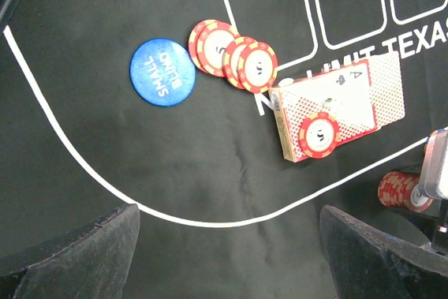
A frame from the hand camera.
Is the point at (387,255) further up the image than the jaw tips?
No.

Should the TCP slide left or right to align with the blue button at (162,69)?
Left.

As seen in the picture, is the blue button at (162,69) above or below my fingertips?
Above.

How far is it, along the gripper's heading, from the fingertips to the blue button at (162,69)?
13 centimetres.

